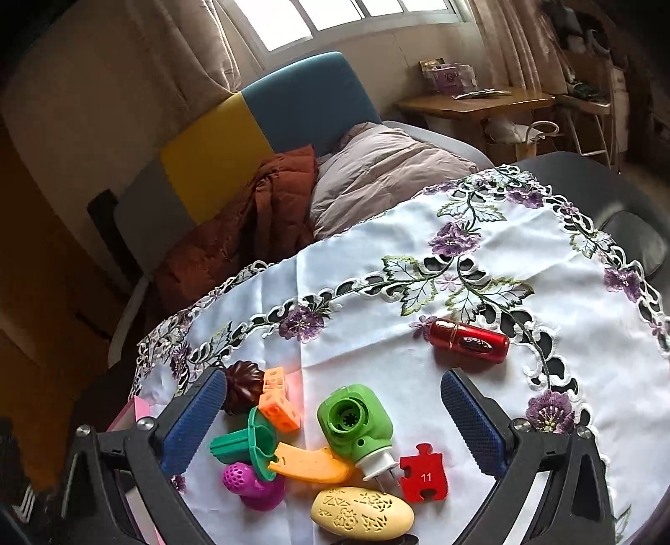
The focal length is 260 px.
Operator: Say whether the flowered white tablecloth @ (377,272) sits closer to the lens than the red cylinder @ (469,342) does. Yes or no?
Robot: no
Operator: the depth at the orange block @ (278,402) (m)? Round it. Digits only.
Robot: 0.20
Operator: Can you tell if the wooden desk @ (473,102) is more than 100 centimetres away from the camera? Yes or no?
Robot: no
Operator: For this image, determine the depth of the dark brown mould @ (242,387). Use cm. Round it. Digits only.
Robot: 23
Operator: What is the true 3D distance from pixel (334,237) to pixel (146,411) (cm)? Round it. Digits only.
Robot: 41
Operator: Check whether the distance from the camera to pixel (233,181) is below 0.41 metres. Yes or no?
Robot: no
